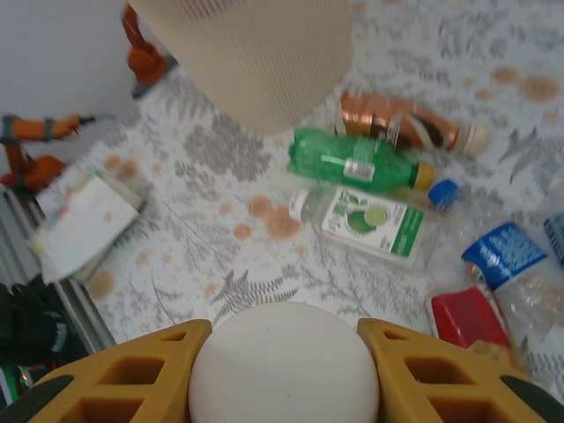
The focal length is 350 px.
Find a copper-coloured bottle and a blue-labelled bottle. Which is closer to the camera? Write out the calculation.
Copper-coloured bottle: pixel (401, 123), depth ~ 38.2 cm
Blue-labelled bottle: pixel (511, 256), depth ~ 29.3 cm
Comparison: 29.3 < 38.2
Closer: blue-labelled bottle
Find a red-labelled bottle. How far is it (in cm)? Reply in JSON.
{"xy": [467, 314], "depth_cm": 28.3}
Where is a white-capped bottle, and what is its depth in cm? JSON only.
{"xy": [366, 222], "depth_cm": 35.8}
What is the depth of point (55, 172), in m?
0.650
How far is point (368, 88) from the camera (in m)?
0.476
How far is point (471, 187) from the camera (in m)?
0.383
